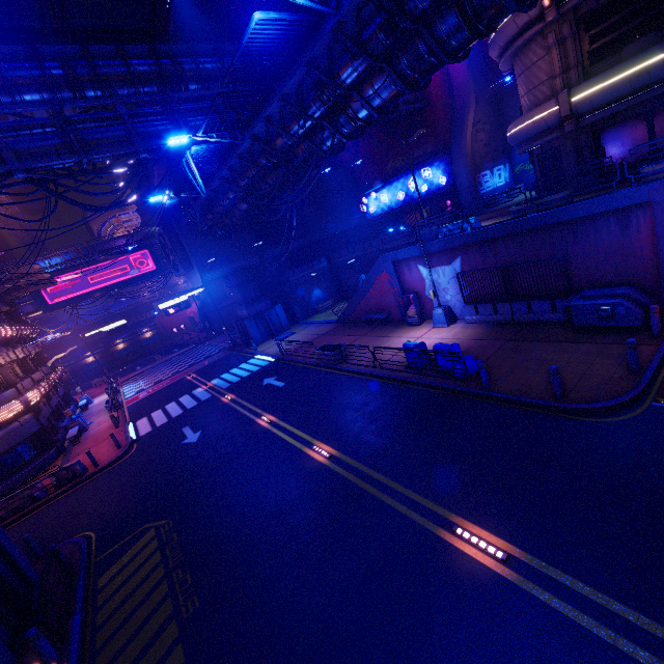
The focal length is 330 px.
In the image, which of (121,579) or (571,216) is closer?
(121,579)

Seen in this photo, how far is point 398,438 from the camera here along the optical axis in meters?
11.3

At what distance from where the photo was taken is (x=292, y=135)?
1413 cm

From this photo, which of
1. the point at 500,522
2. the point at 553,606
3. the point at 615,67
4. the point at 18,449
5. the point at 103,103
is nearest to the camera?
the point at 553,606

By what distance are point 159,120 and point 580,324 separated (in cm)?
2184

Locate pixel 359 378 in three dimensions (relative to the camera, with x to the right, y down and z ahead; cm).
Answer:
(141, 236, 1697)

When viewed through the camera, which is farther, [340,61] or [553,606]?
[340,61]

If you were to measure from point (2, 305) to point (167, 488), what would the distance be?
29.1 metres

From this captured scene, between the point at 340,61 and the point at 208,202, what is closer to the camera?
the point at 340,61

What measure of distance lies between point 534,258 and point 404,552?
13.1 metres

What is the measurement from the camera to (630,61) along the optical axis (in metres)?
13.4

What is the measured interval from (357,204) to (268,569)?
1441 inches

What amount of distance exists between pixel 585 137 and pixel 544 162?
374 centimetres

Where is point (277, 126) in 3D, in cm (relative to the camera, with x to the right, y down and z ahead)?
(-226, -853, 1376)

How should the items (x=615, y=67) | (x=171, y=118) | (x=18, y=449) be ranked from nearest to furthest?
(x=615, y=67), (x=171, y=118), (x=18, y=449)

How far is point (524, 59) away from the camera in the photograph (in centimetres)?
1691

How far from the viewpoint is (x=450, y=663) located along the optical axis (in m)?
5.39

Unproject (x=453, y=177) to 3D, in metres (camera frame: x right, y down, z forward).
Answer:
(10.51, -13.28, 28.61)

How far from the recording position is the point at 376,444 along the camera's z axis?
11.4m

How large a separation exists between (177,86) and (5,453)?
23.3 m

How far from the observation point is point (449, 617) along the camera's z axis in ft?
19.6

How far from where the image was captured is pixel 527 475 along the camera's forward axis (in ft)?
26.6

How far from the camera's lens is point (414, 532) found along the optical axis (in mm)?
7797
